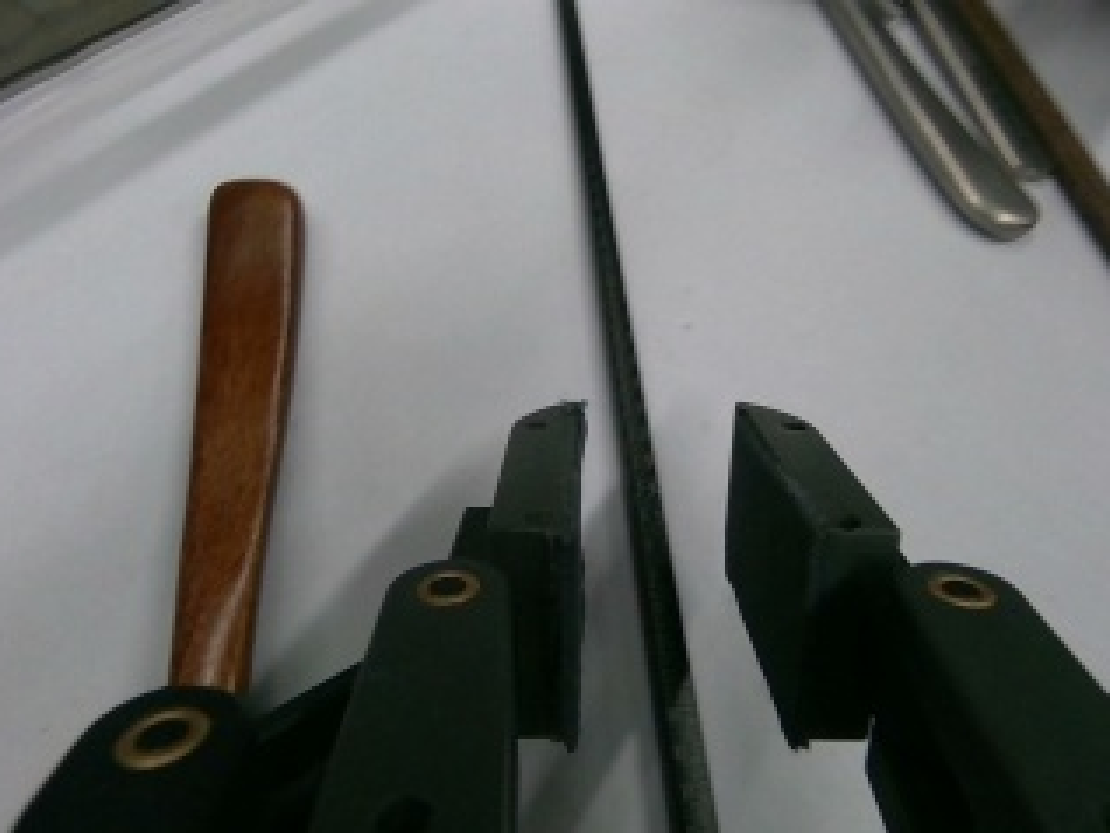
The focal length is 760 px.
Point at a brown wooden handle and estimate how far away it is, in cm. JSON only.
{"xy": [253, 253], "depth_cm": 12.8}
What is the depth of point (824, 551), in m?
0.071
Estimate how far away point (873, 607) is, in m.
0.072
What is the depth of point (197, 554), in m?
0.102
